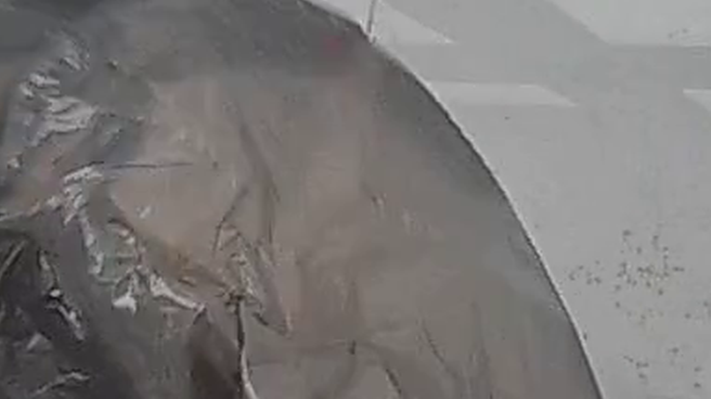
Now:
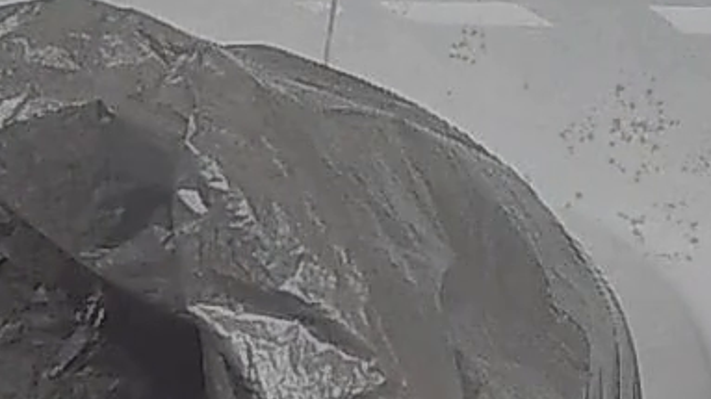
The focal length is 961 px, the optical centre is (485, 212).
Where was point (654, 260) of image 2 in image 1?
[675, 356]
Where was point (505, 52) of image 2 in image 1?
[528, 151]
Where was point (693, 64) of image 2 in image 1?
out of view
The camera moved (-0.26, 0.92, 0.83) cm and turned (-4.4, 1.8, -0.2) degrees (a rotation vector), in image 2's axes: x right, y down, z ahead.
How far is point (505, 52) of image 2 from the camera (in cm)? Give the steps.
Same point in image 1: (528, 151)
Lens distortion: small
Corrected for the turn = (528, 151) rotated by (4.4, -1.8, 0.2) degrees = (498, 77)
Parallax in y = 77 - 52 = 25 px
Pixels from centre = 77 - 212 = -135 px
Depth = (focal length × move down - pixels from centre × move ahead) / parallax = (961 × 0.92 - (-135) × 0.83) / 25 = (884.12 - (-112.05)) / 25 = 996.17 / 25 = 39.8 cm
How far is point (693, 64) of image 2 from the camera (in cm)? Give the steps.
Same point in image 1: out of view, so can't triangulate
Depth by eye ≈ 36.3 cm
